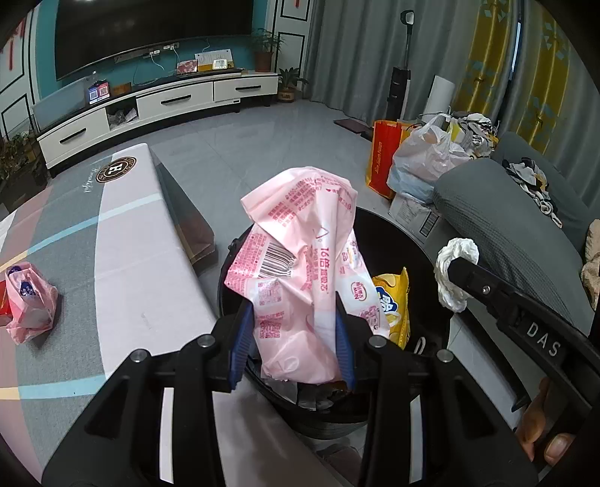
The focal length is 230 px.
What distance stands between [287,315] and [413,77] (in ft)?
6.339

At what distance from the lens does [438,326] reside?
183 millimetres

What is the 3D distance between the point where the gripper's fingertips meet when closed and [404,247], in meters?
0.177

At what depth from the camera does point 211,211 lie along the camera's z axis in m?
0.864

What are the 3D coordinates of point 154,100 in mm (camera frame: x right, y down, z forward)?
(-969, -993, 1196)

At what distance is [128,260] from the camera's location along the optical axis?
19.1 centimetres

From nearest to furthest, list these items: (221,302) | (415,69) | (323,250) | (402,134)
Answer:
(323,250) → (221,302) → (402,134) → (415,69)

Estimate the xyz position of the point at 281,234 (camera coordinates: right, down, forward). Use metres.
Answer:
(-0.005, -0.004, 0.122)

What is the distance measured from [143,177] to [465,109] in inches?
70.63

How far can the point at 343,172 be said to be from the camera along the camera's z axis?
1.161 meters

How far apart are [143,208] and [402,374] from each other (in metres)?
0.298

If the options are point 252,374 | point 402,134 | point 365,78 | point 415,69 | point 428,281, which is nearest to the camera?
point 252,374

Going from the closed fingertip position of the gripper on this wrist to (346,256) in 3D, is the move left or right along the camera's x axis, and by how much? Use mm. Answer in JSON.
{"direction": "right", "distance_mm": 31}

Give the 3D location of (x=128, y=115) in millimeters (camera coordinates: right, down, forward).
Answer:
(-1181, -912, 1169)

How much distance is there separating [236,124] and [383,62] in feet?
4.374

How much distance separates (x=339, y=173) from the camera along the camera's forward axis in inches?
45.50

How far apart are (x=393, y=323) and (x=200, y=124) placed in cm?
177.3

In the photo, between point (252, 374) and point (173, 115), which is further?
point (173, 115)

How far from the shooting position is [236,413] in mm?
122

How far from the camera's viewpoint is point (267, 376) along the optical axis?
0.120m

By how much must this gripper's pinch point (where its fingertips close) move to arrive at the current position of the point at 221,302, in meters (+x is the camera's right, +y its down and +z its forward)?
(-0.051, 0.011, 0.032)

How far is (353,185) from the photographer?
1089mm

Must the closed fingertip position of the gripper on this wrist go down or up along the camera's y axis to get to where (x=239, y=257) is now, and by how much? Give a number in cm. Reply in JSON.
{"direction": "up", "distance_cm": 2.6}

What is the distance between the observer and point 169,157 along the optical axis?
1.137 metres

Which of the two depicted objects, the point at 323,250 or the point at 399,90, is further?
the point at 399,90

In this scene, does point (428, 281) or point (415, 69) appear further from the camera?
point (415, 69)

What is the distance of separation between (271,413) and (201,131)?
5.427 feet
